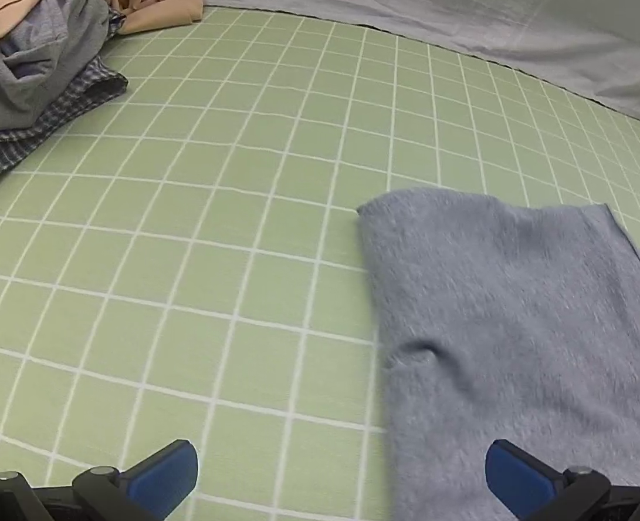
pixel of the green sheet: (166, 266)
